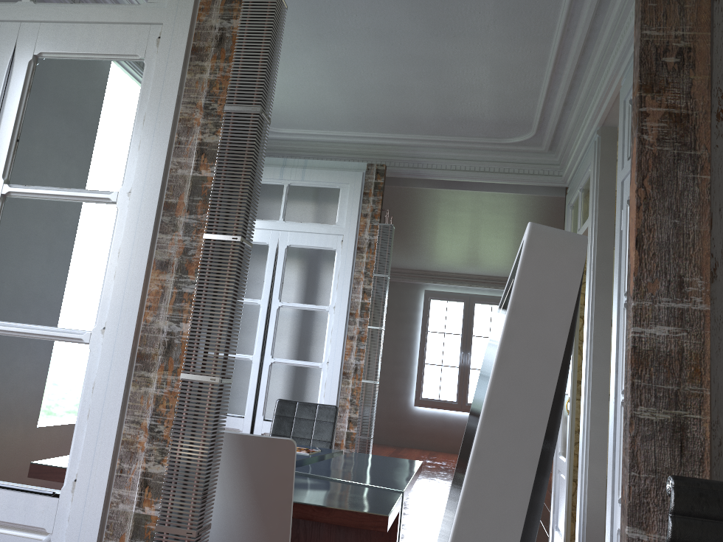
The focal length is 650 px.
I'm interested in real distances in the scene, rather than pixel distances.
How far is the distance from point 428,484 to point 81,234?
6.20 m

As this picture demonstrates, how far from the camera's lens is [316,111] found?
15.8 ft

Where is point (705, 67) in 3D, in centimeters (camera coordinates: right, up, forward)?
(90, 53, 167)

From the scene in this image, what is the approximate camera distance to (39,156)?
6.87ft

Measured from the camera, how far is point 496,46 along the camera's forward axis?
3.57 metres

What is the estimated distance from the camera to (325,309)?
5.04 m

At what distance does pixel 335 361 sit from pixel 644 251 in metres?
3.52

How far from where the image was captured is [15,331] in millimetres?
1984

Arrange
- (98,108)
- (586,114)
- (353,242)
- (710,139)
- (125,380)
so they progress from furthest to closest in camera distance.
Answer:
(353,242) → (586,114) → (98,108) → (125,380) → (710,139)

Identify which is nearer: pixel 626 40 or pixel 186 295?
pixel 186 295

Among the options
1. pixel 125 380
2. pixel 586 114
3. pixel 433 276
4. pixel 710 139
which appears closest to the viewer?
pixel 710 139

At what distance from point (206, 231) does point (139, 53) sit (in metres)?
0.67

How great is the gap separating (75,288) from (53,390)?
0.99 ft

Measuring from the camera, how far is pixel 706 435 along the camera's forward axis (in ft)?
5.01

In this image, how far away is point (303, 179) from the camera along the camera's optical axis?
17.2 ft

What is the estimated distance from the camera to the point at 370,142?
5264 mm

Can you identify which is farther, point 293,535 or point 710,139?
point 293,535

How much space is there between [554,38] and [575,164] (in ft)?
4.88

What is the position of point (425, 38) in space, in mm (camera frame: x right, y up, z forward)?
(356, 1294, 3574)

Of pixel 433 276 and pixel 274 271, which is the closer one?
pixel 274 271

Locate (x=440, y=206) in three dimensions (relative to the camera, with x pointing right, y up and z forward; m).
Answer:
(0.86, 0.71, 7.06)

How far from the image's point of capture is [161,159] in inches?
78.4

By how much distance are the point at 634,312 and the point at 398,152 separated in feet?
12.9
